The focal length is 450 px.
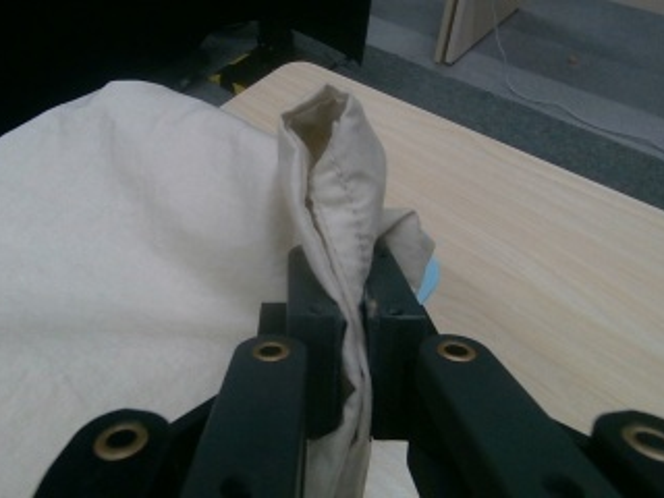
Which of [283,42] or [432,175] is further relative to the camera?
[283,42]

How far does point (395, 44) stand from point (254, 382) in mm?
1913

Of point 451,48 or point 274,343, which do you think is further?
point 451,48

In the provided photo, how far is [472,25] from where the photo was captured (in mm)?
1658

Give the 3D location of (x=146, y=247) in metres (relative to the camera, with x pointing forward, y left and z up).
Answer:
(0.162, 0.069, 0.000)

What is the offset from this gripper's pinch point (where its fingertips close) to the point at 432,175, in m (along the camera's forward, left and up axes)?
(0.248, -0.079, 0.064)

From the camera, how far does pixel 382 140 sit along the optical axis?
38.7 cm

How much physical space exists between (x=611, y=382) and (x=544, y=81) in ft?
5.34

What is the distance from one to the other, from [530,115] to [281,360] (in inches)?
65.12

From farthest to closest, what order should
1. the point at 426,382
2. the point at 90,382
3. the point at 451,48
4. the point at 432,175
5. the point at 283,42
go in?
the point at 451,48, the point at 283,42, the point at 432,175, the point at 90,382, the point at 426,382

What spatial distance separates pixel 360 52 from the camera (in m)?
1.34

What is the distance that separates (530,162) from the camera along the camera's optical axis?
1.220 feet

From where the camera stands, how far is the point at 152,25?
1168 millimetres

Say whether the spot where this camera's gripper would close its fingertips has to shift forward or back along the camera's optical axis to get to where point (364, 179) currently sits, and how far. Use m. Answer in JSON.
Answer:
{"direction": "back", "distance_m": 0.017}

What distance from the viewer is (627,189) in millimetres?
1326

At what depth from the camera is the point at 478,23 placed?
1.69 meters

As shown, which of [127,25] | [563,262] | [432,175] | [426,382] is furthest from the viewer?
[127,25]

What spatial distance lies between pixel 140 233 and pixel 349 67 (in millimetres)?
1654

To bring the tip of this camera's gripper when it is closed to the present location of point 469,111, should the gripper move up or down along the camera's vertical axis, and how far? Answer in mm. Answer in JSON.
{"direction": "up", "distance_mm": 461}

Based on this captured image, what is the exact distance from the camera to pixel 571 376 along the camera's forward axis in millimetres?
264

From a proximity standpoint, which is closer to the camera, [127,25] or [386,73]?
[127,25]

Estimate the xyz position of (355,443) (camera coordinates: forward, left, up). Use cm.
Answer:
(7.8, -0.4, -3.3)

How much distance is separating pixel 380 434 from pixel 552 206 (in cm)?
31.2

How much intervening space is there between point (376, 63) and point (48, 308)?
5.633 ft

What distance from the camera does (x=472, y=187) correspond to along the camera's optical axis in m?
0.35

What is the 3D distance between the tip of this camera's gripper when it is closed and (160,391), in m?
0.09

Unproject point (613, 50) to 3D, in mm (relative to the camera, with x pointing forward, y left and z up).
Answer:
(1765, -1044, 740)
